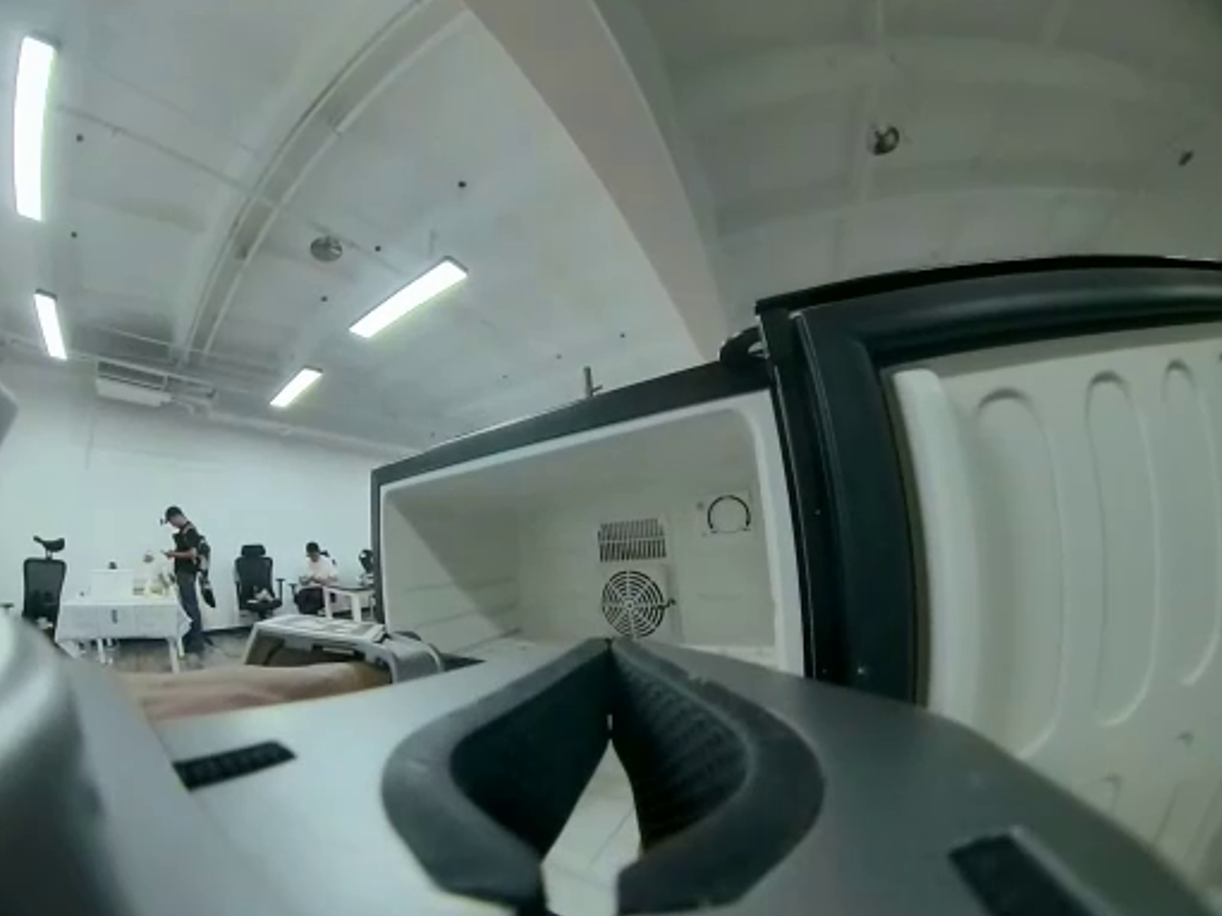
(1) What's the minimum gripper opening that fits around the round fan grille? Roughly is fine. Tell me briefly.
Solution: Approximately 0.08 m.
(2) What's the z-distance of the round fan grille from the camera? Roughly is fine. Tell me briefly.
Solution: The depth is 0.40 m.
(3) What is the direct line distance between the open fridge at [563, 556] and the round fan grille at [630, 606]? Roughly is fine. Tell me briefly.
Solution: Looks like 0.11 m.
